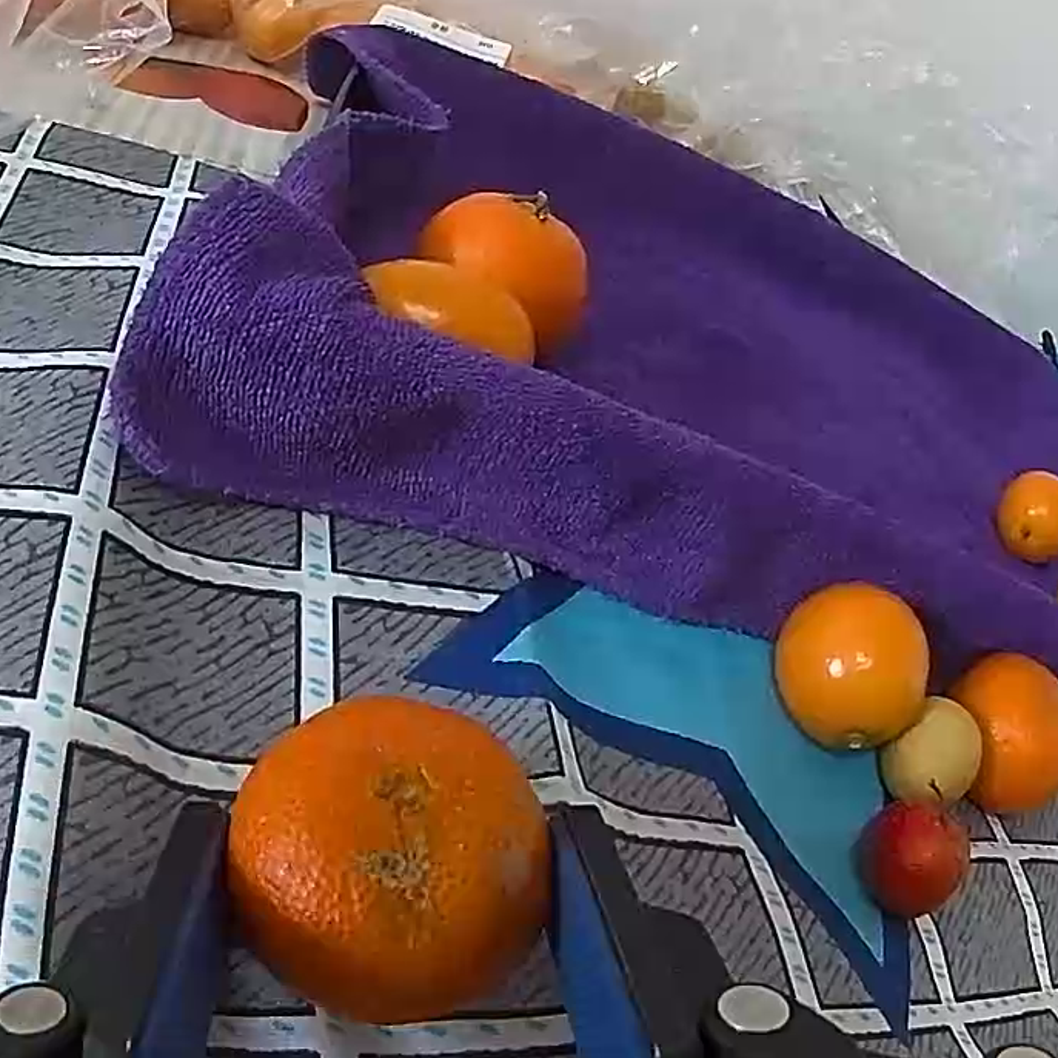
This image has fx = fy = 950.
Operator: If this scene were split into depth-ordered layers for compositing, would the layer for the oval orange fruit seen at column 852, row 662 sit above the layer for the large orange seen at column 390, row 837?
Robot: no
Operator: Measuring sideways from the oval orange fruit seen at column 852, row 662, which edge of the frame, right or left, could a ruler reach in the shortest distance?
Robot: right
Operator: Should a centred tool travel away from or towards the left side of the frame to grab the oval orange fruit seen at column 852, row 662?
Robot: away from
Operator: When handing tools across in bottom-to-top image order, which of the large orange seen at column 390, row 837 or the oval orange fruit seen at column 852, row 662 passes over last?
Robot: the oval orange fruit
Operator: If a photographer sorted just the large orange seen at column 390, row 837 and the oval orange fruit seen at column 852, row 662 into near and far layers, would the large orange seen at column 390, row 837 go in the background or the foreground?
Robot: the foreground
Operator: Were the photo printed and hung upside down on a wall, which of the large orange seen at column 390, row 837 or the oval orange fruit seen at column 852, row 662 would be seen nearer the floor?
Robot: the oval orange fruit
